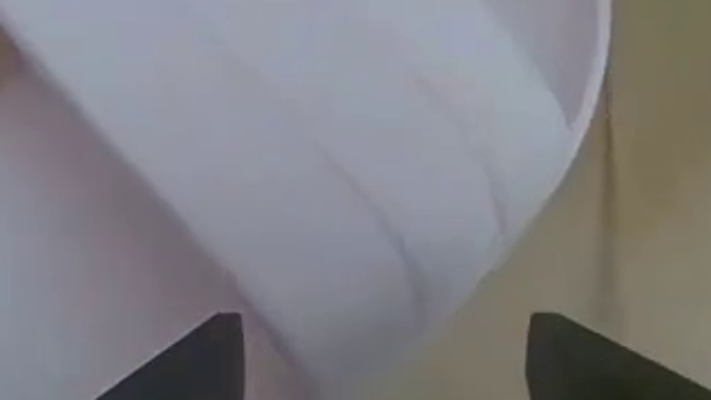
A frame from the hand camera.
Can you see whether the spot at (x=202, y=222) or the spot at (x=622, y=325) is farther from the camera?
The spot at (x=622, y=325).
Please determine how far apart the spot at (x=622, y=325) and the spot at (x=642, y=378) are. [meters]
0.09 m.
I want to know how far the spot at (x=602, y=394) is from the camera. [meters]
0.08 m.
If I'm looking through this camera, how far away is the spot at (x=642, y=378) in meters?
0.08 m.
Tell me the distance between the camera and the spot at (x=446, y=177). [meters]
0.12 m.
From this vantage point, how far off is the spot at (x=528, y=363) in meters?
0.11 m.
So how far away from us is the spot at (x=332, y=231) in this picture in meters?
0.11 m.
